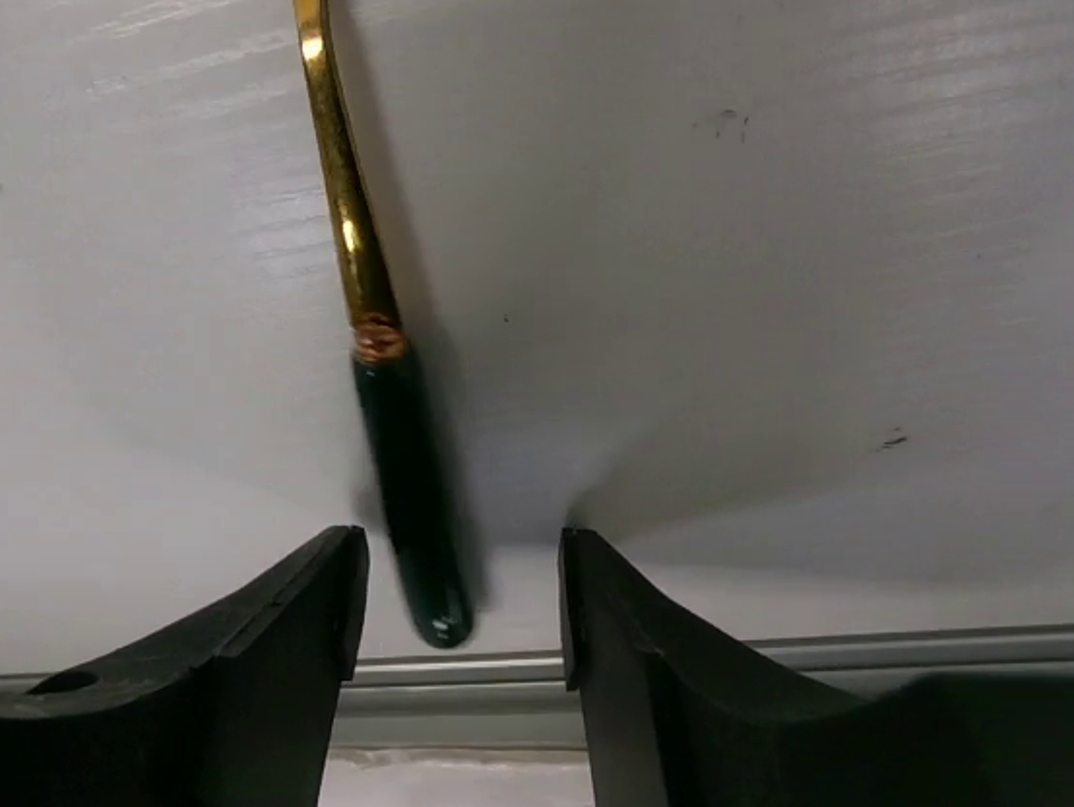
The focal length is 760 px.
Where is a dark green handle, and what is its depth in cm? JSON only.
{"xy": [392, 406], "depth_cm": 12.3}
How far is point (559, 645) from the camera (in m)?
0.180
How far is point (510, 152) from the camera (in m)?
0.094
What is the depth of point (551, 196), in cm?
9.8
